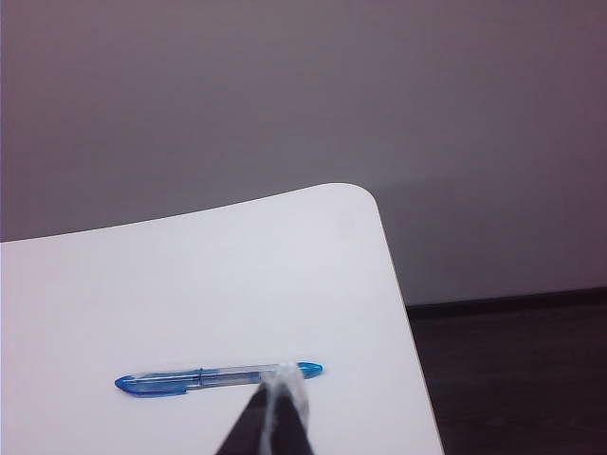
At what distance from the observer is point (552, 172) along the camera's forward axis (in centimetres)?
87.6

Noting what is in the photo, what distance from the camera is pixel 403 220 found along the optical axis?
3.108ft

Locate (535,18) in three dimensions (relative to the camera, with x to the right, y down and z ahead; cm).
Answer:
(35.7, -32.8, 68.3)

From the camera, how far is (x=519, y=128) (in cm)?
80.9

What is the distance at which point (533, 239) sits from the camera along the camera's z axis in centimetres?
99.6

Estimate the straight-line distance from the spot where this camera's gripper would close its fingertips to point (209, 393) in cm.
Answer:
24.0

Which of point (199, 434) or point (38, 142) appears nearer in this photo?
point (199, 434)

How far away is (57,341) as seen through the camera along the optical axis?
37.1 cm

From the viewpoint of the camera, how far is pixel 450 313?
1.20 metres

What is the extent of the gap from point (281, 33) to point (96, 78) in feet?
1.05

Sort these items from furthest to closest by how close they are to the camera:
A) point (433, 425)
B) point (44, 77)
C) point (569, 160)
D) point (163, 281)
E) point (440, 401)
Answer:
point (440, 401) → point (569, 160) → point (44, 77) → point (163, 281) → point (433, 425)

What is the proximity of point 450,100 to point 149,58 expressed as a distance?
517 mm

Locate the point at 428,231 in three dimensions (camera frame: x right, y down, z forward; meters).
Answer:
(0.269, 0.013, 0.973)

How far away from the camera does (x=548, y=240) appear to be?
999 millimetres

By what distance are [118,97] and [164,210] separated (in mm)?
254

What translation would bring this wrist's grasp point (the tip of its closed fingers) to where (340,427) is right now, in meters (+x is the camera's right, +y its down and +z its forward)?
(0.030, 0.093, 0.184)

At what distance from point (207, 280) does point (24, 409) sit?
167 millimetres

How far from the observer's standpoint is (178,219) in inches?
19.02

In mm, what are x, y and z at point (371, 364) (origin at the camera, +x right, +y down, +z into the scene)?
(45, 100, 312)

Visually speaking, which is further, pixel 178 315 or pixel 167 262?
pixel 167 262

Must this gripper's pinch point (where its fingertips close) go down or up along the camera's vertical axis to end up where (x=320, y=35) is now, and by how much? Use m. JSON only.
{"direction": "up", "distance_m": 0.341}

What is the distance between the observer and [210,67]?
72.0cm

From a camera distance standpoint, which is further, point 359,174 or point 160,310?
point 359,174

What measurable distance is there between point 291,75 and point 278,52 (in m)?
0.04

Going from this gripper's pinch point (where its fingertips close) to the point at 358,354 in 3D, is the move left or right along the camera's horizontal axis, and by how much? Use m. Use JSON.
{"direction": "right", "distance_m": 0.046}

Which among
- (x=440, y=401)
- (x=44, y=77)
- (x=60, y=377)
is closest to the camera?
(x=60, y=377)

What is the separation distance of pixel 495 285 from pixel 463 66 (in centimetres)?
60.0
